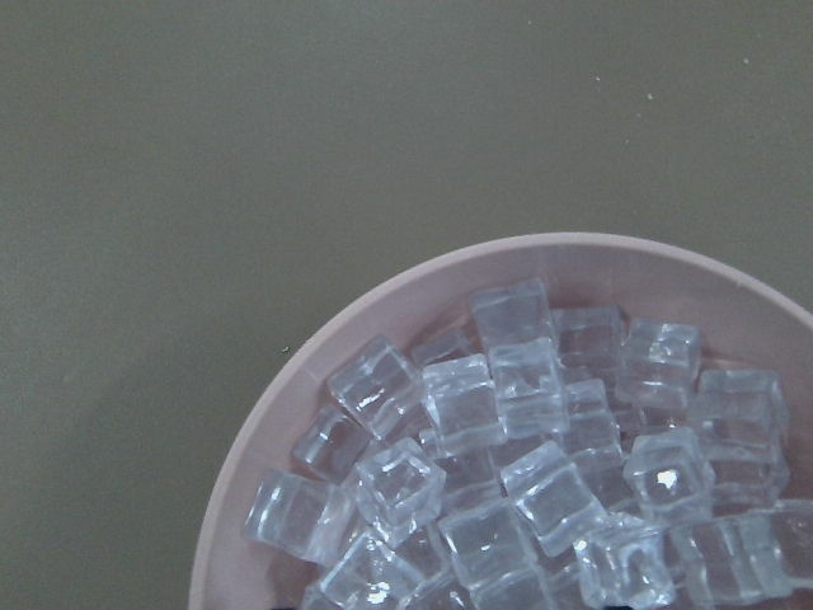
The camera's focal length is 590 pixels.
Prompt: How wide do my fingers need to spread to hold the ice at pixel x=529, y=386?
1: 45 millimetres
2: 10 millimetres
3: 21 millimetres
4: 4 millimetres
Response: 3

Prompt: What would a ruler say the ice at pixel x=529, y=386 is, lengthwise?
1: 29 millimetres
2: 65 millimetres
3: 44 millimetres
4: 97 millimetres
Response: 1

